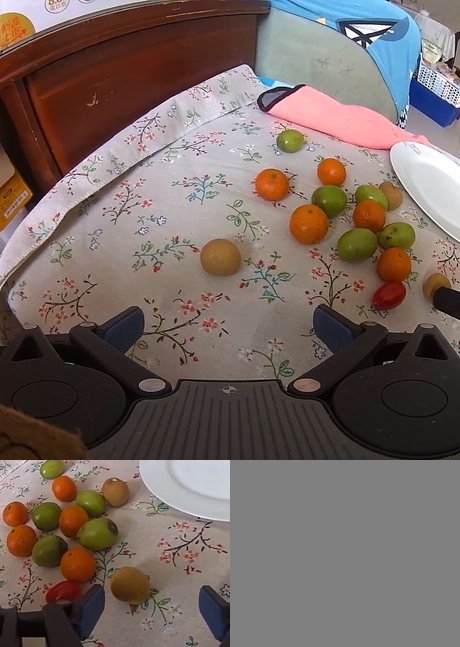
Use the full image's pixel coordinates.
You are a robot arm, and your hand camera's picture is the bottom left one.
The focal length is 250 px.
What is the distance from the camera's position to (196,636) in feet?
0.54

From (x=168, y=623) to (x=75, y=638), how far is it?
11.8 cm

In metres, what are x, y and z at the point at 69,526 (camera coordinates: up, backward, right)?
(0.025, -0.238, -0.044)

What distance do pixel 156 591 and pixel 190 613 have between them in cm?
3.2

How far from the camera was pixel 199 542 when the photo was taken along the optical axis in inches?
8.07

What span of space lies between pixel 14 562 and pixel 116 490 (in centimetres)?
13.5

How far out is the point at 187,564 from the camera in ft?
0.65

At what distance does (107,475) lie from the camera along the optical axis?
309mm

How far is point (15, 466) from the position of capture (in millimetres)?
426

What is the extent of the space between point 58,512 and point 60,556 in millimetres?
59

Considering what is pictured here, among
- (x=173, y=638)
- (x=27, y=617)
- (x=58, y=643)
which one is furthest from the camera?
(x=173, y=638)

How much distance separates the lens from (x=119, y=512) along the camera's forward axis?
25.9 centimetres

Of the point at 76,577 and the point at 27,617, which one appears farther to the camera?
the point at 76,577

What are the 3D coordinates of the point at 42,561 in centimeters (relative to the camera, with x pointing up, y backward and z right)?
(-0.8, -23.1, -6.7)

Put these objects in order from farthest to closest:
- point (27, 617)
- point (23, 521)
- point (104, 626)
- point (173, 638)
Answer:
point (23, 521), point (104, 626), point (173, 638), point (27, 617)

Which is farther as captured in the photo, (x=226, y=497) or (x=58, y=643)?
(x=226, y=497)

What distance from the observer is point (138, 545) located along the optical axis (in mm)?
224

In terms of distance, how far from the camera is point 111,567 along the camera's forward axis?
220 millimetres

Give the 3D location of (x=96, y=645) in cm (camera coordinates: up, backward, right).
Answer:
(-6.9, -18.3, -1.6)

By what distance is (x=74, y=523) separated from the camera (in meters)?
0.24

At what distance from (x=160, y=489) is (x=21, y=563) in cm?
16.4

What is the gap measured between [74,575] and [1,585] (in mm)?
100

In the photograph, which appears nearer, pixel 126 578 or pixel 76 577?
pixel 126 578
